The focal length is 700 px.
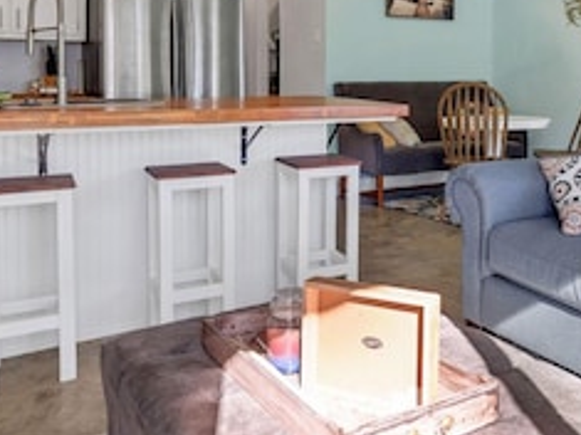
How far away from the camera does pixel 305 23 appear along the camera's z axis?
6305 millimetres

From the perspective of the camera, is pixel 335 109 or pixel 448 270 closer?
pixel 335 109

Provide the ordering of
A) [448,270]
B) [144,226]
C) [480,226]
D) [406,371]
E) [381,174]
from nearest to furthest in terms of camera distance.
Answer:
[406,371] < [480,226] < [144,226] < [448,270] < [381,174]

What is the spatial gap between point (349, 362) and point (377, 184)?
4.10 meters

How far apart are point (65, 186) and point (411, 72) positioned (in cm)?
428

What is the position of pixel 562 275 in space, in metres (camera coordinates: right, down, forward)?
(0.87, 0.19, 2.16)

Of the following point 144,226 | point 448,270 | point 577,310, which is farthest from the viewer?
point 448,270

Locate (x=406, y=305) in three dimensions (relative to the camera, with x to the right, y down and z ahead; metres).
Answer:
(0.22, 0.16, 1.34)

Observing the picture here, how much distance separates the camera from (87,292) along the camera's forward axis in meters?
3.13

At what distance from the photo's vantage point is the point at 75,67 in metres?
5.32

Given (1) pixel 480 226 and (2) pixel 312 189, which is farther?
(2) pixel 312 189

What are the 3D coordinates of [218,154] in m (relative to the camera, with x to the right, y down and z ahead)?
(-0.29, -0.29, 3.21)

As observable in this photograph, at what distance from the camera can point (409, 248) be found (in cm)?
421

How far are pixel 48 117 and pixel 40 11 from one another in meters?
2.46

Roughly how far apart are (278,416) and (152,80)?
332cm

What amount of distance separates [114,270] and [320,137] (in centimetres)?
104

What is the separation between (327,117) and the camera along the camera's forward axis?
293cm

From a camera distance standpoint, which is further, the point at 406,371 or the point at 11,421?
the point at 11,421

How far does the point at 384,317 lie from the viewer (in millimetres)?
1362

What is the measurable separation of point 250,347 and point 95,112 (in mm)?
1312

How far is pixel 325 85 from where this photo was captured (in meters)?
6.13

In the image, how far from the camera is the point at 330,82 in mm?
6115

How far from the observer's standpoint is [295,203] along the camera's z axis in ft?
10.5
